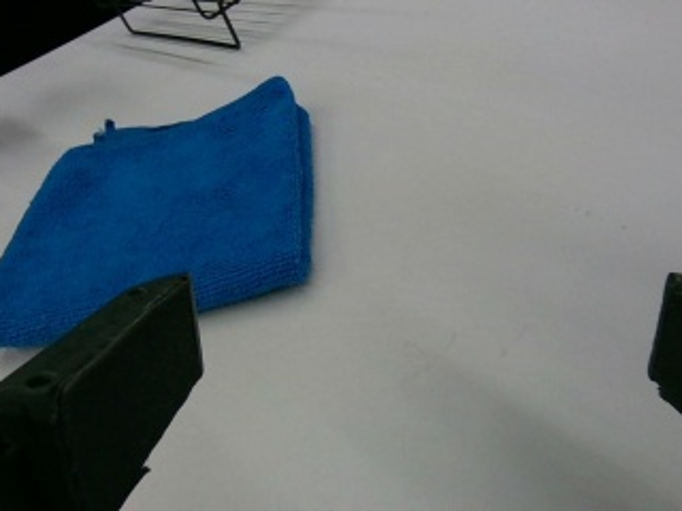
The distance from the camera to the surface at x=425, y=124 minus the distance to the surface at x=525, y=160 comes out to 0.043 metres.
Relative to the camera, the surface at x=284, y=24 sits at a depth of 0.432 metres.
The depth at the surface at x=593, y=452 is 0.128 metres.
Out of the surface at x=186, y=305 and the surface at x=331, y=345, closest to the camera is the surface at x=186, y=305.
Seen from the camera, the surface at x=565, y=173 lies at a depth of 0.205 metres.
